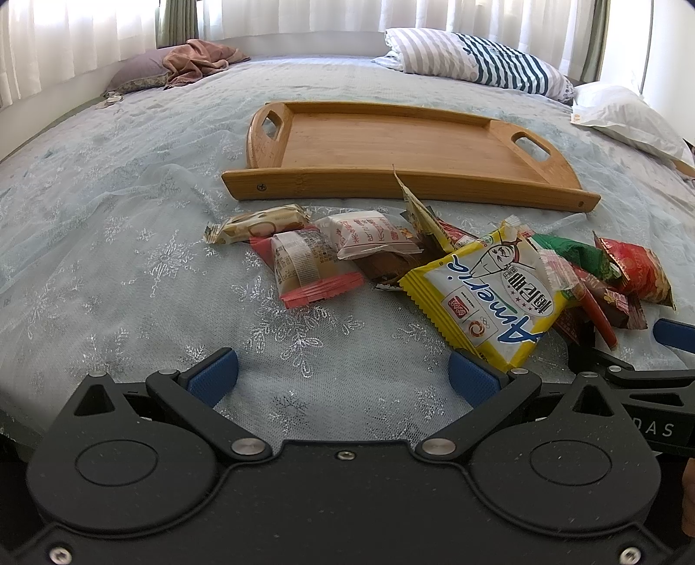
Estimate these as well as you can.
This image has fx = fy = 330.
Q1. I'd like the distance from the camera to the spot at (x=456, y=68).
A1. 39.8 in.

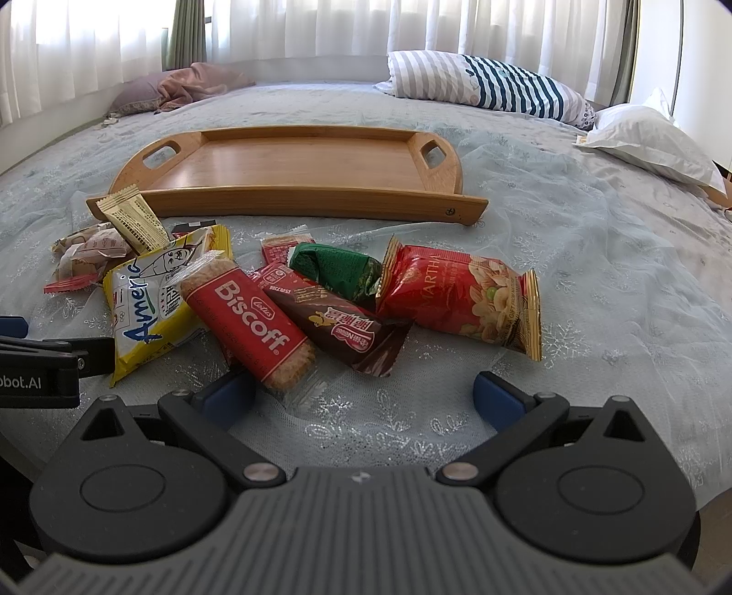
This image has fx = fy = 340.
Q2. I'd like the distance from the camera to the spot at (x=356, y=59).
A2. 55.3 in.

